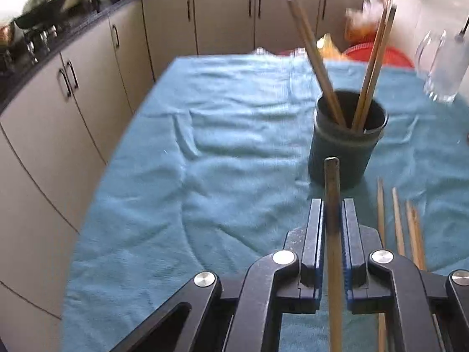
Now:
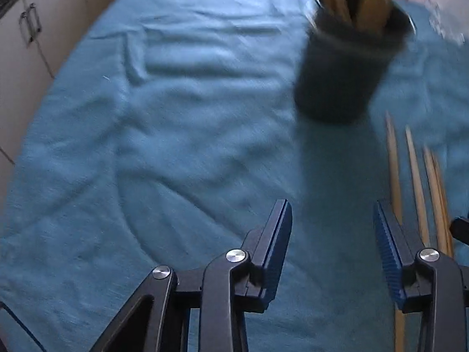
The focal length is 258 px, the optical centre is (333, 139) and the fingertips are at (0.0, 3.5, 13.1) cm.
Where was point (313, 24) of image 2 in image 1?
[316, 123]
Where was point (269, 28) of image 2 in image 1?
[288, 114]
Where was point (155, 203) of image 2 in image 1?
[216, 242]
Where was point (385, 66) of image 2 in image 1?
[372, 148]
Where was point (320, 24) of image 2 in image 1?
[320, 126]
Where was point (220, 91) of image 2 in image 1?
[255, 166]
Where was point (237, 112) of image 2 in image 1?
[269, 183]
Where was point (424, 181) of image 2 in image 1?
[405, 225]
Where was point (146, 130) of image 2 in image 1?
[204, 193]
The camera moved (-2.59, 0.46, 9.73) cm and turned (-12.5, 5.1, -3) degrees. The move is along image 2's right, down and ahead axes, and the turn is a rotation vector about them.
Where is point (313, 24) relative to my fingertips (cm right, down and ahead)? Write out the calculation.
In image 1: (316, 123)
Lens distortion: too large to triangulate
Depth: about 17.0 cm
Right of the camera: about -1.4 cm
Down from the camera: about -8.2 cm
From the fingertips = (right, down, depth) - fingertips = (-1.4, -8.2, 17.0) - (0.0, 3.5, 13.1) = (-1.4, -11.7, 3.9) cm
Between the fingers? no
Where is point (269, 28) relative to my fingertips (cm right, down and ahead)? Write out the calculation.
In image 1: (288, 114)
Lens distortion: too large to triangulate
Depth: about 29.7 cm
Right of the camera: about -8.1 cm
Down from the camera: about -14.0 cm
From the fingertips = (right, down, depth) - fingertips = (-8.1, -14.0, 29.7) - (0.0, 3.5, 13.1) = (-8.1, -17.5, 16.6) cm
Between the fingers? no
